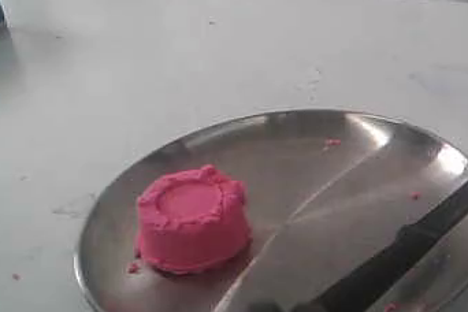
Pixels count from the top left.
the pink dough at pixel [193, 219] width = 3 inches
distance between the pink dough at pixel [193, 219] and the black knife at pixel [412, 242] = 5 inches
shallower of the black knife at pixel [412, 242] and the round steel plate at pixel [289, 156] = The black knife
